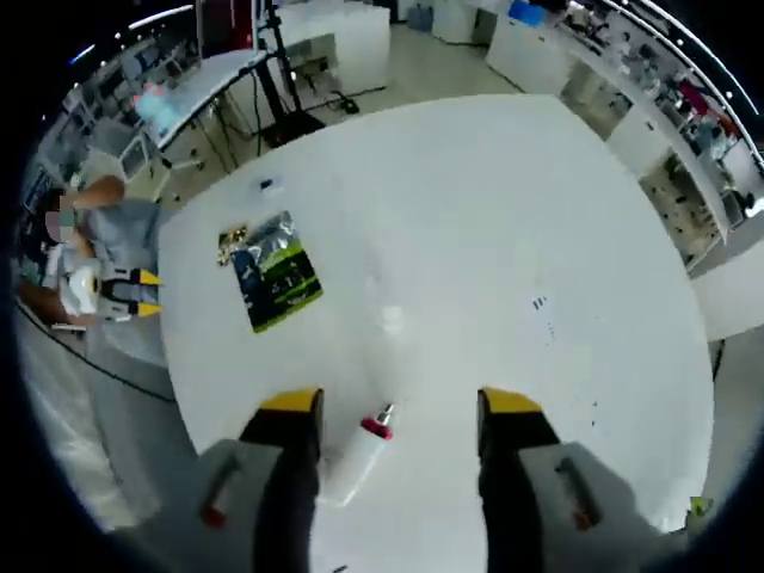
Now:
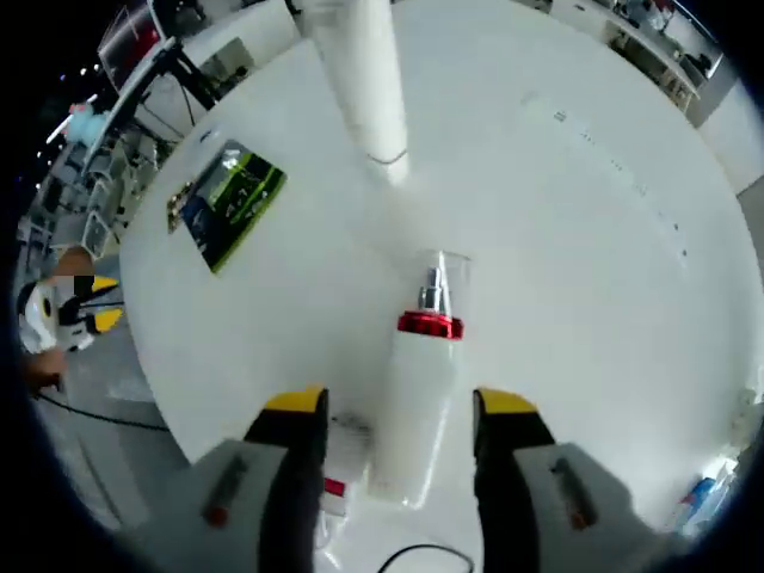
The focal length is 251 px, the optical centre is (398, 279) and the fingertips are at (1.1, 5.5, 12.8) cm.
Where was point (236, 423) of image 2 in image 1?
[233, 425]
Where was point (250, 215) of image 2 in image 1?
[289, 303]
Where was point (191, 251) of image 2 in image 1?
[237, 299]
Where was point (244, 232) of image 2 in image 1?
[283, 314]
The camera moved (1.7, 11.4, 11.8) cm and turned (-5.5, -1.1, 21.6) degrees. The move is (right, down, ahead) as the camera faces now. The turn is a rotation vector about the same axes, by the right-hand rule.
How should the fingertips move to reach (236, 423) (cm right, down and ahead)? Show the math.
In image 1: (233, 425)
Lens distortion: too large to triangulate
Estimated depth ≈ 16.3 cm
Right of the camera ≈ -14.5 cm
Down from the camera ≈ 13.0 cm
From the fingertips = (right, down, depth) - fingertips = (-14.5, 13.0, 16.3) - (1.1, 5.5, 12.8) = (-15.6, 7.5, 3.5) cm
If I closed now, would that point be between the fingertips? no
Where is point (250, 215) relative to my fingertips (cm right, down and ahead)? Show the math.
In image 1: (289, 303)
Lens distortion: too large to triangulate
Estimated depth ≈ 19.8 cm
Right of the camera ≈ -13.7 cm
Down from the camera ≈ -6.0 cm
From the fingertips = (right, down, depth) - fingertips = (-13.7, -6.0, 19.8) - (1.1, 5.5, 12.8) = (-14.8, -11.5, 7.0) cm
If I closed now, would that point be between the fingertips? no
